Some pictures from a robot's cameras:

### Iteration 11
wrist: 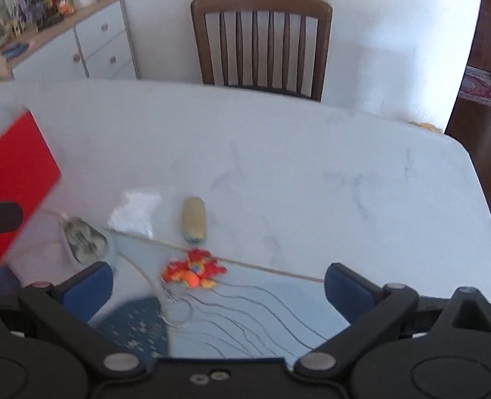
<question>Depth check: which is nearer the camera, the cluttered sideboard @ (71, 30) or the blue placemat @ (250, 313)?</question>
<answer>the blue placemat</answer>
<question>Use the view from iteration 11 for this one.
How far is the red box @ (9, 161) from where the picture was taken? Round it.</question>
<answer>30 cm</answer>
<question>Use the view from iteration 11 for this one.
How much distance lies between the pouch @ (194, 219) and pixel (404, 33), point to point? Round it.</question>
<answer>103 cm</answer>

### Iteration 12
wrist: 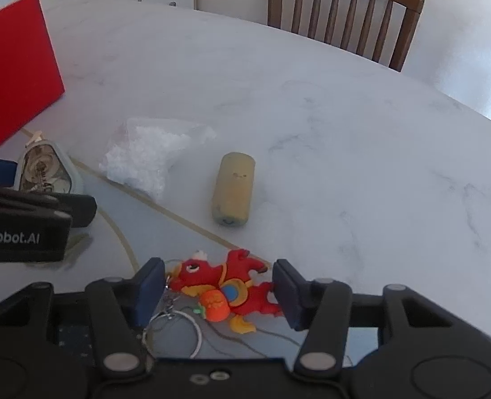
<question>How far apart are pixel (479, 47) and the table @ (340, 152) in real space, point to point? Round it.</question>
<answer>92 cm</answer>
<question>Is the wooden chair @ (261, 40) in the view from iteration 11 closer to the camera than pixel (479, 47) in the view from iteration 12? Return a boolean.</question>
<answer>false</answer>
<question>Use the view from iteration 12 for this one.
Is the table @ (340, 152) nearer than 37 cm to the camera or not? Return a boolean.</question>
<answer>true</answer>
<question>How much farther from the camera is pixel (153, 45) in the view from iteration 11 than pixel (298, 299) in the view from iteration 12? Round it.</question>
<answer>109 cm</answer>
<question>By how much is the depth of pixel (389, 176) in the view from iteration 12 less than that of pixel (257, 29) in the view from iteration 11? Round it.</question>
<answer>77 cm</answer>
